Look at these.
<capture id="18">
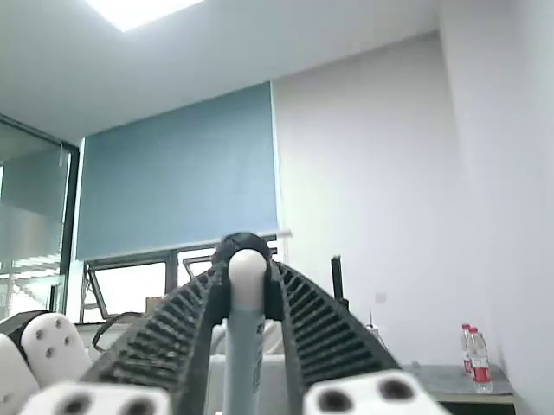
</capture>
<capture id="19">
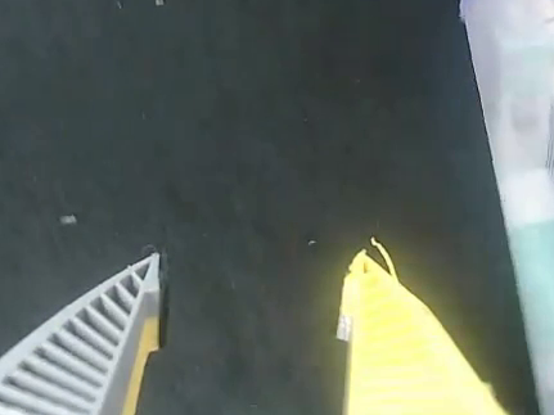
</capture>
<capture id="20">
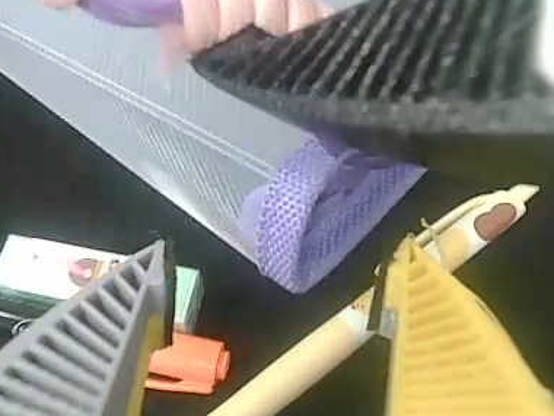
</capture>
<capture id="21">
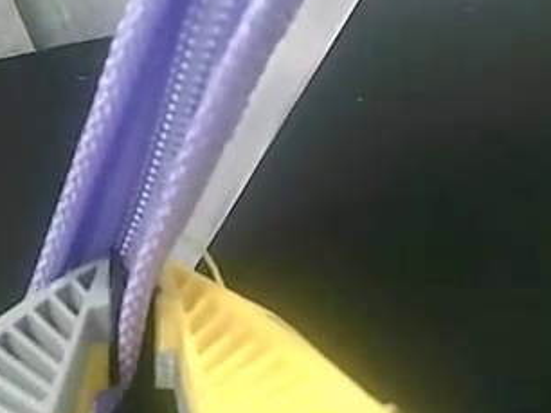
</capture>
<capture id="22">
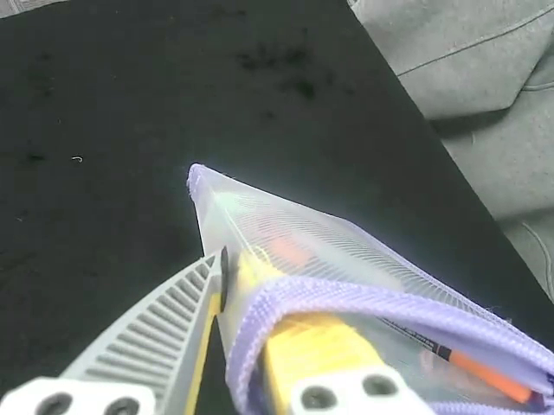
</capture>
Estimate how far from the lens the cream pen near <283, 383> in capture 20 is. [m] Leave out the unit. 0.18
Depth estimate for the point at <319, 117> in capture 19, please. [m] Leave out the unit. 0.29
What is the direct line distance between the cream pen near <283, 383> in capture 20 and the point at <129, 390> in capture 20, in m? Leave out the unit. 0.08
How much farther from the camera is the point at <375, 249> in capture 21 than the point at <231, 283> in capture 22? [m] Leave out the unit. 0.20
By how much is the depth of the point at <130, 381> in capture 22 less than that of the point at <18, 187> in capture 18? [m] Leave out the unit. 2.74
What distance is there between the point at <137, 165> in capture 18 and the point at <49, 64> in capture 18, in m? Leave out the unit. 0.80
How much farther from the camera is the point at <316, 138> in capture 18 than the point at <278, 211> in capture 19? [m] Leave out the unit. 1.89
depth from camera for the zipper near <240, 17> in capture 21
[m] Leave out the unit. 0.12
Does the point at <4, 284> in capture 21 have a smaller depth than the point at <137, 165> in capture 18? Yes.
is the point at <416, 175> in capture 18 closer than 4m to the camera Yes.
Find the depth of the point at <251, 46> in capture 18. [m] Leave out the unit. 2.06
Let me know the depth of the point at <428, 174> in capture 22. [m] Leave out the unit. 0.42
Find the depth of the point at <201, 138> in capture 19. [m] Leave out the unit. 0.30
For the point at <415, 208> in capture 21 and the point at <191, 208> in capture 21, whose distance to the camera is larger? point at <415, 208> in capture 21
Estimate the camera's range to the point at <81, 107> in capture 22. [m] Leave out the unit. 0.34
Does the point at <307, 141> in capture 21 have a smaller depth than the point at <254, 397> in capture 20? No.
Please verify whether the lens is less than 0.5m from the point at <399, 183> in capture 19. Yes.
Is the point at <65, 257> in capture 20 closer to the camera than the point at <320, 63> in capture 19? Yes.
